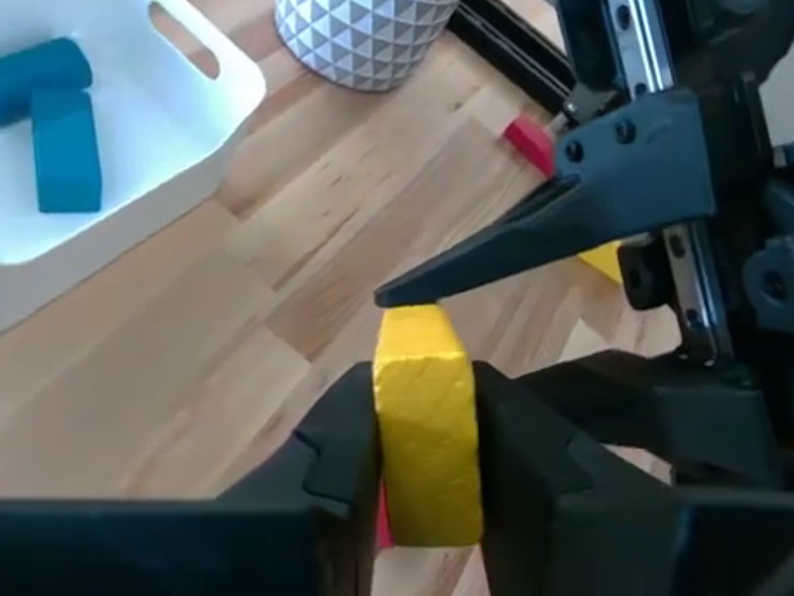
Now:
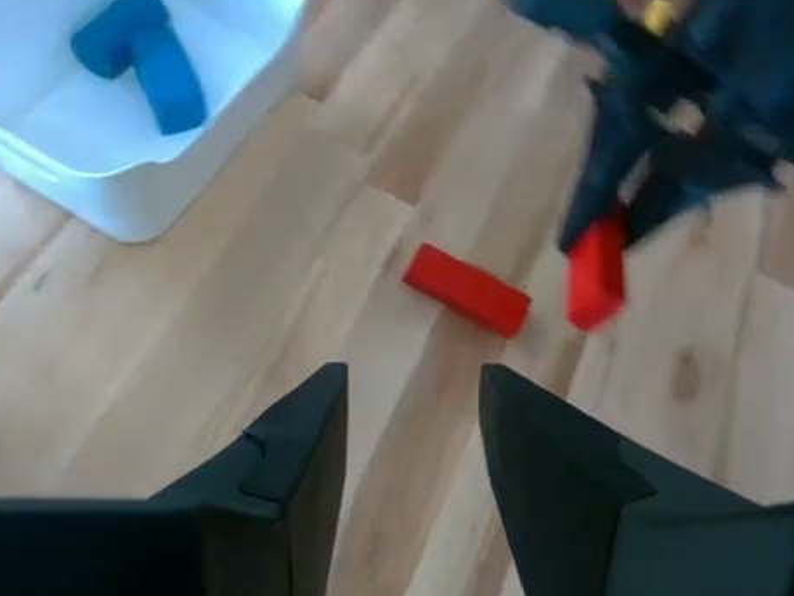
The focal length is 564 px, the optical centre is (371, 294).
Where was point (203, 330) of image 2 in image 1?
[9, 473]
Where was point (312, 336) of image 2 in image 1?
hidden
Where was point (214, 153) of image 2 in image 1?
[93, 255]
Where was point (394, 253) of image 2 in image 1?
[275, 421]
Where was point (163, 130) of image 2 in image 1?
[41, 207]
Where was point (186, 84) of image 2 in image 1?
[86, 164]
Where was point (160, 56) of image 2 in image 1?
[64, 122]
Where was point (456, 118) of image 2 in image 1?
[380, 274]
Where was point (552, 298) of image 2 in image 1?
hidden
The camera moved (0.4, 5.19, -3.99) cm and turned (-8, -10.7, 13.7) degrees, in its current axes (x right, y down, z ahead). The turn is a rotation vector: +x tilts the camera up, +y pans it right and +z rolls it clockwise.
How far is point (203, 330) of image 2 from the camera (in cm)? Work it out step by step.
Same point in image 1: (9, 473)
Lens distortion: small
Without the rotation = (9, 473) rotated by (8, 10.7, -13.7) degrees = (189, 437)
Disparity in y = 437 - 330 = 107 px
Pixels from centre = 437 - 294 = 143 px
Depth = (focal length * move down - pixels from centre * move ahead) / disparity = (564 * 5.19 - 143 * (-3.99)) / 107 = (2927.16 - (-570.57)) / 107 = 3497.73 / 107 = 32.7 cm
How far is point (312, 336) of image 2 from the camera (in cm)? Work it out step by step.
Same point in image 1: hidden, so can't triangulate
Depth: about 32.5 cm
